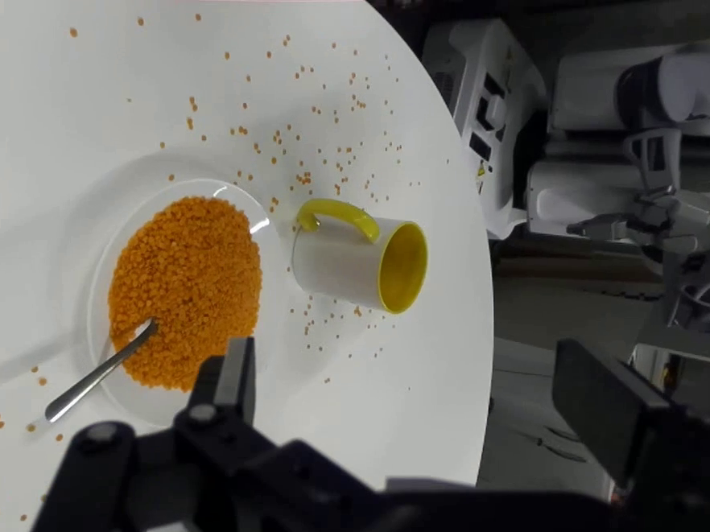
Quick check: how far is the likely spoon at [67, 399] from the white plate at [153, 405]? Roughly is fine. -> 0.07 metres
The likely spoon and the white plate at [153, 405]: which of them is farther from the lens? -> the white plate
I need the length of the yellow-handled mug. Roughly is fine. -> 0.12 metres
How far away from the viewer does the yellow-handled mug sit? Roughly is fine. -> 0.46 metres
